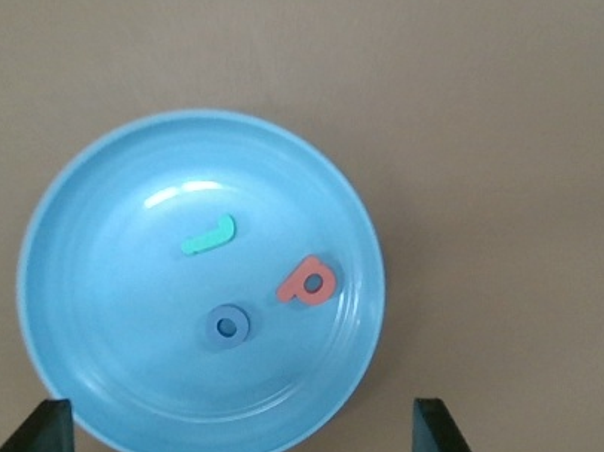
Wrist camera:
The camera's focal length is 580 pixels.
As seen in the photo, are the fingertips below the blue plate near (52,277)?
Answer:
Yes.
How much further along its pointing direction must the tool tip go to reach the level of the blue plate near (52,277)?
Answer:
That'd be 6.0 inches.
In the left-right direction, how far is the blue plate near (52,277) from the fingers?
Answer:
Estimate: 4.5 inches left.
